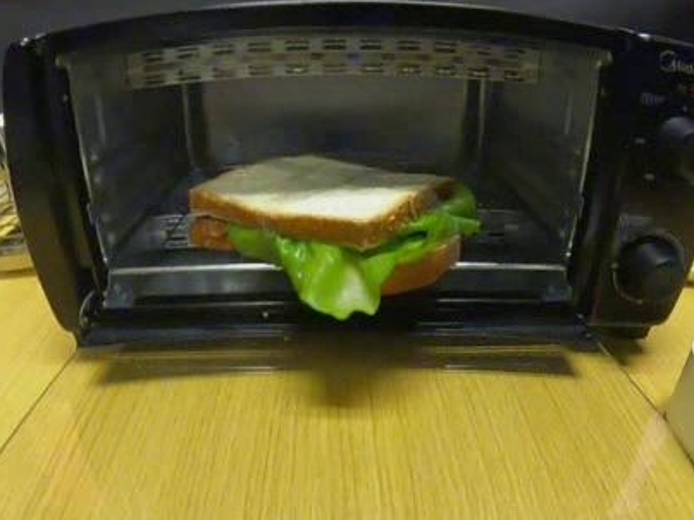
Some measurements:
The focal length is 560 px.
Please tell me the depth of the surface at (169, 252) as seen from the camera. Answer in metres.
The surface at (169, 252) has a depth from the camera of 0.288 meters.

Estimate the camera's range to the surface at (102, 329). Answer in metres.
From the lens, the surface at (102, 329) is about 0.261 meters away.

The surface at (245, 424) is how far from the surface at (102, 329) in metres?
Measured in 3D, the distance from the surface at (102, 329) to the surface at (245, 424) is 0.098 meters.

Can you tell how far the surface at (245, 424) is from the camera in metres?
The estimated depth of the surface at (245, 424) from the camera is 0.228 meters.

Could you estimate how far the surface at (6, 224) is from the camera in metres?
The surface at (6, 224) sits 0.397 meters from the camera.

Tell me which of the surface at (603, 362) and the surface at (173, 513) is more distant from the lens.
Measured from the camera, the farther of the surface at (603, 362) and the surface at (173, 513) is the surface at (603, 362).

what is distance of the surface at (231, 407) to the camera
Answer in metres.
From where the picture was taken, the surface at (231, 407) is about 0.239 meters away.

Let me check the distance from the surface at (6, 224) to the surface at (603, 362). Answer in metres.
Straight-line distance, the surface at (6, 224) to the surface at (603, 362): 0.452 meters.

